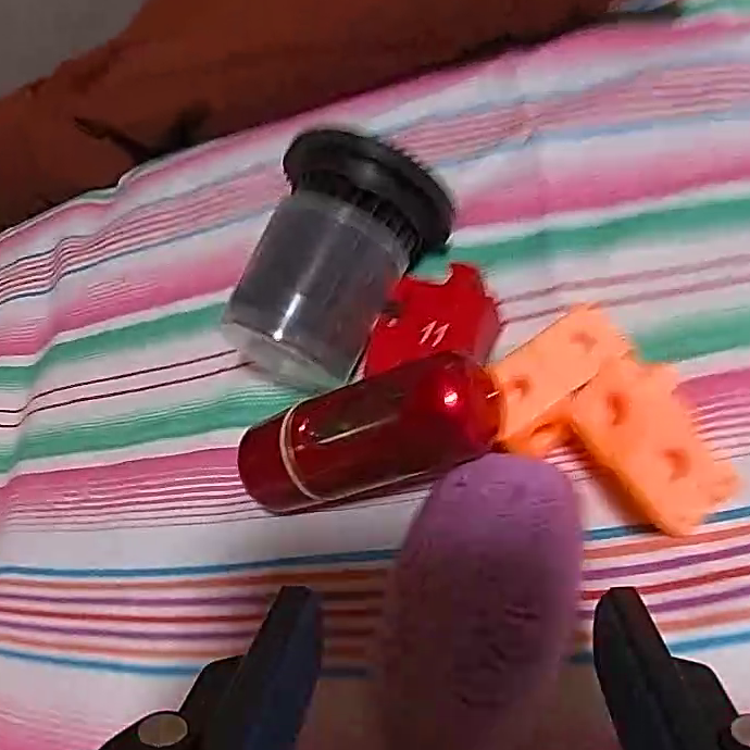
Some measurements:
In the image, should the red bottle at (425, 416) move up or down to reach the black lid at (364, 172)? up
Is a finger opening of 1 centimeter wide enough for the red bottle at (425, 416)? No
